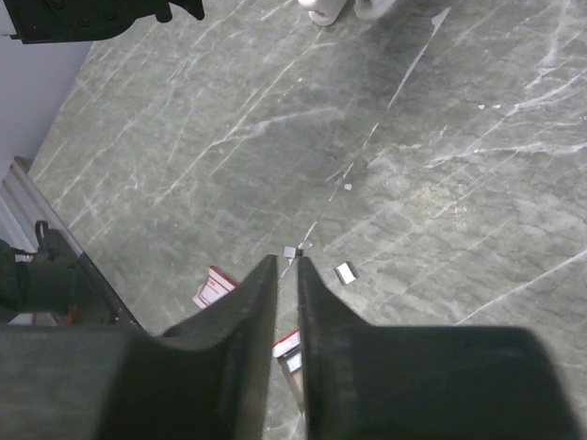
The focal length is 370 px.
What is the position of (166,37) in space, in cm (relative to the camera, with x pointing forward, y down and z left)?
(49.4, -24.5, 17.0)

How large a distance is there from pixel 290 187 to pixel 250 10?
22.8 centimetres

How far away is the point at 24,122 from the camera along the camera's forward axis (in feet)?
2.018

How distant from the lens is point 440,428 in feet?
0.093

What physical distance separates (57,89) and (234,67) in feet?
1.260

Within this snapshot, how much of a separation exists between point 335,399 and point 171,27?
559mm

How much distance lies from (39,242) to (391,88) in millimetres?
522

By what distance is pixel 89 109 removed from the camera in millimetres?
557

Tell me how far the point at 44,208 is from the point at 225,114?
356mm

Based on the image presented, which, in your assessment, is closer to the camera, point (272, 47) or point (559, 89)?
point (559, 89)

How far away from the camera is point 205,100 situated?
0.435 meters

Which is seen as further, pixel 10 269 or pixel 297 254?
pixel 10 269

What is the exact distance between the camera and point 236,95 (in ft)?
1.352

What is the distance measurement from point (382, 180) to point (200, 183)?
0.207 meters

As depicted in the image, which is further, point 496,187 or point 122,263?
point 122,263

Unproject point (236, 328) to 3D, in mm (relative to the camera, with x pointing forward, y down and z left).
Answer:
(78, 23, 12)

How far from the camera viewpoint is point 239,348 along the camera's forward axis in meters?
0.069

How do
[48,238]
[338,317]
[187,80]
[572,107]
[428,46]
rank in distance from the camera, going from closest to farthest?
[338,317], [572,107], [428,46], [187,80], [48,238]

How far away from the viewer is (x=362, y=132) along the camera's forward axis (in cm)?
32.8

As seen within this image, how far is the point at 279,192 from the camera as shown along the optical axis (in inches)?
14.21

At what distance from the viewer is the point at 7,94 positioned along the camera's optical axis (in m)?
0.578

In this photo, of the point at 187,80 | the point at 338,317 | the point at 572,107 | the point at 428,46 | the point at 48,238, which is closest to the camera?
the point at 338,317

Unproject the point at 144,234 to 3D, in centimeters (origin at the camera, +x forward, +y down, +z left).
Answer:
(44.7, 1.7, 17.9)
